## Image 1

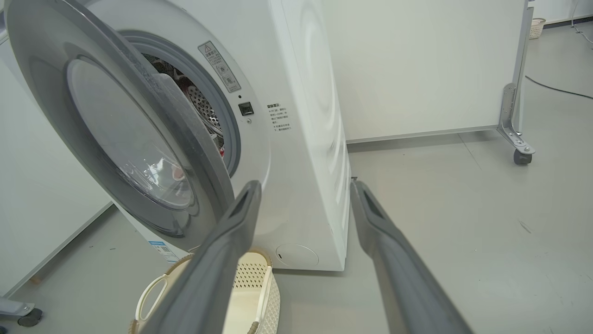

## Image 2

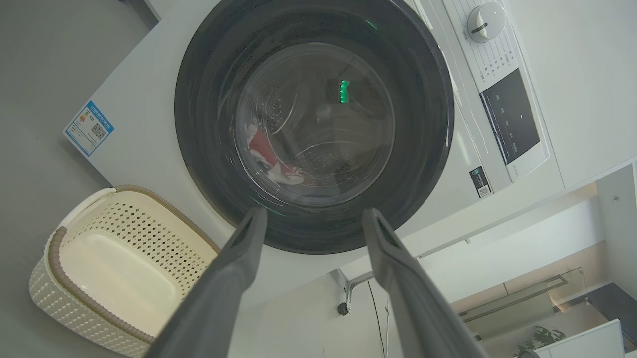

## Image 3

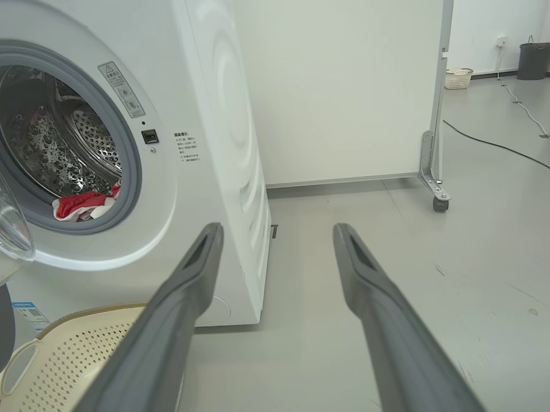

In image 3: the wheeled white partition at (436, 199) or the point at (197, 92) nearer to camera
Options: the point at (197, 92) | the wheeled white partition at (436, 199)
the point at (197, 92)
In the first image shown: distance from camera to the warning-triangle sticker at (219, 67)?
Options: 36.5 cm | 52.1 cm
36.5 cm
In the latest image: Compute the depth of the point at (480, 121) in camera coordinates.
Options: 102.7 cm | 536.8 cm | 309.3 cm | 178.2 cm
178.2 cm
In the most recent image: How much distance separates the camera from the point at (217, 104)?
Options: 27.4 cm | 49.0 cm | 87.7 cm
49.0 cm
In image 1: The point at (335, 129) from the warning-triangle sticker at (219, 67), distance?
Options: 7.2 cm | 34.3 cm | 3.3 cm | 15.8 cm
34.3 cm
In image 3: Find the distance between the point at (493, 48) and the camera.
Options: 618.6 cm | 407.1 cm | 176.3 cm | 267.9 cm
267.9 cm
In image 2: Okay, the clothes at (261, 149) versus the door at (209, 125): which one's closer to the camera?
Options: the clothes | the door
the door
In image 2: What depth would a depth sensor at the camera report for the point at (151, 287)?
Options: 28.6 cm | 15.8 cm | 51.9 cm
51.9 cm
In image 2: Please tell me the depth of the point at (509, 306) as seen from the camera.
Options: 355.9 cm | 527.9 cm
355.9 cm
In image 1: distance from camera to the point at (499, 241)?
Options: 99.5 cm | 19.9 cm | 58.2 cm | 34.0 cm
58.2 cm
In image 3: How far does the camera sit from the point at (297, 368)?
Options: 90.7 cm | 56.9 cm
56.9 cm
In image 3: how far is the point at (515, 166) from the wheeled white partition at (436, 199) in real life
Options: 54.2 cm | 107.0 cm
54.2 cm
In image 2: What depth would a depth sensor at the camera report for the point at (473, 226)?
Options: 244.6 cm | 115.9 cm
115.9 cm
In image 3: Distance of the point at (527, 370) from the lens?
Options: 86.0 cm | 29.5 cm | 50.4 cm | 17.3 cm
50.4 cm
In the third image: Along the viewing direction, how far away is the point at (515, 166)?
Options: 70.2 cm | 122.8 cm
122.8 cm
